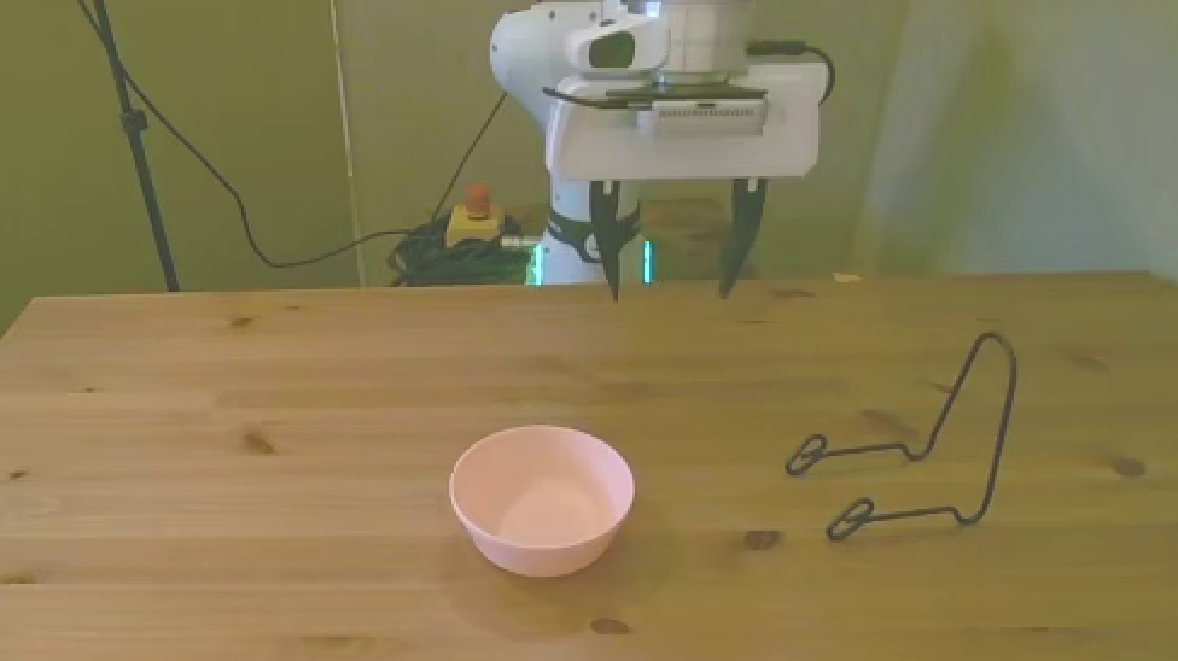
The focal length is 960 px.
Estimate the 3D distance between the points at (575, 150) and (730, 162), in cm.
11.3
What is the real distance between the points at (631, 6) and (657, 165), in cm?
11.2
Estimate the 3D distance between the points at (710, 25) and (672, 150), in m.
0.092
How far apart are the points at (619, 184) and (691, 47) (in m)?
0.112
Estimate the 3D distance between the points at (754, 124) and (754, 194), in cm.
5.3
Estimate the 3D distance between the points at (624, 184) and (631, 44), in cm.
10.4
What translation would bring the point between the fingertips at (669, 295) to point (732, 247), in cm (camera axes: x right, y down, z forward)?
4.1, -3.5, -2.8
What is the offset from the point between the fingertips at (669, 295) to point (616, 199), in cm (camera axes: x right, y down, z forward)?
-4.9, -6.9, -4.2
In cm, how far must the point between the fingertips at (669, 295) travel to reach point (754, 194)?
10.0
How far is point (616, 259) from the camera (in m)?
0.730
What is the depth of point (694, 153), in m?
0.690
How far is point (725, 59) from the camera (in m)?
0.643
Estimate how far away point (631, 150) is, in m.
0.690
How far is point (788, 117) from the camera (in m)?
0.682
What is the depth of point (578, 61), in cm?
65.3
